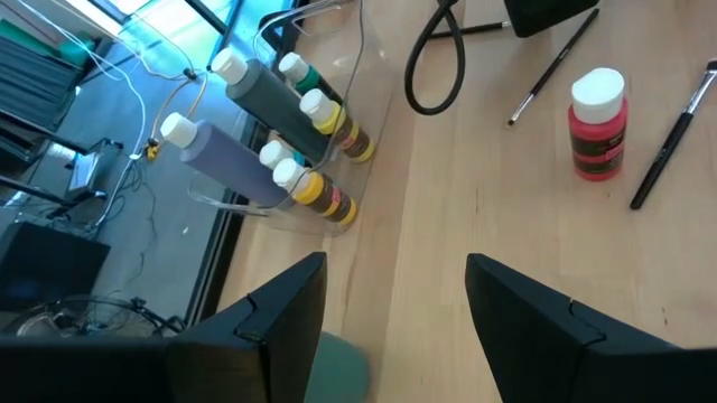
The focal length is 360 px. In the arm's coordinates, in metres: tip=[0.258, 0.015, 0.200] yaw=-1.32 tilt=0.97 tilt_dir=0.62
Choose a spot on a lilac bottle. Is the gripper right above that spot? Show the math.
Lilac bottle: at (215, 155)
Where the gripper would land: (510, 355)
Offset right in the image: about -0.224 m
Offset up in the image: about 0.188 m
Image right, in the arm's axes = (cos(yaw), sin(yaw)) = (cos(-1.32), sin(-1.32)) = (0.248, -0.969)
Image up, in the arm's axes = (-sin(yaw), cos(yaw)) = (0.969, 0.248)
Move = offset right * image right + offset up * image up = -0.224 * (0.248, -0.969) + 0.188 * (0.969, 0.248) = (0.127, 0.264) m
New position = tip + move = (0.258, 0.015) + (0.127, 0.264) = (0.385, 0.279) m
Length of the move = sqrt(0.127^2 + 0.264^2) = 0.293 m
Lined up (within 0.02 m)? 0.293 >= 0.02, so no
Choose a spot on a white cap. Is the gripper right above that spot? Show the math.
White cap: at (598, 88)
Where the gripper would land: (510, 355)
Offset right in the image: about 0.094 m
Offset up in the image: about 0.131 m
Image right, in the arm's axes = (cos(yaw), sin(yaw)) = (cos(-1.32), sin(-1.32)) = (0.248, -0.969)
Image up, in the arm's axes = (-sin(yaw), cos(yaw)) = (0.969, 0.248)
Move = offset right * image right + offset up * image up = 0.094 * (0.248, -0.969) + 0.131 * (0.969, 0.248) = (0.150, -0.059) m
New position = tip + move = (0.258, 0.015) + (0.150, -0.059) = (0.408, -0.044) m
Length of the move = sqrt(0.150^2 + (-0.059)^2) = 0.161 m
Lined up (within 0.02 m)? 0.161 >= 0.02, so no
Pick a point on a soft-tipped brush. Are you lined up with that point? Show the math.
Soft-tipped brush: at (680, 128)
Where the gripper would land: (510, 355)
Offset right in the image: about 0.154 m
Offset up in the image: about 0.145 m
Image right, in the arm's axes = (cos(yaw), sin(yaw)) = (cos(-1.32), sin(-1.32)) = (0.248, -0.969)
Image up, in the arm's axes = (-sin(yaw), cos(yaw)) = (0.969, 0.248)
Move = offset right * image right + offset up * image up = 0.154 * (0.248, -0.969) + 0.145 * (0.969, 0.248) = (0.179, -0.113) m
New position = tip + move = (0.258, 0.015) + (0.179, -0.113) = (0.437, -0.098) m
Length of the move = sqrt(0.179^2 + (-0.113)^2) = 0.212 m
Lined up (within 0.02 m)? 0.212 >= 0.02, so no
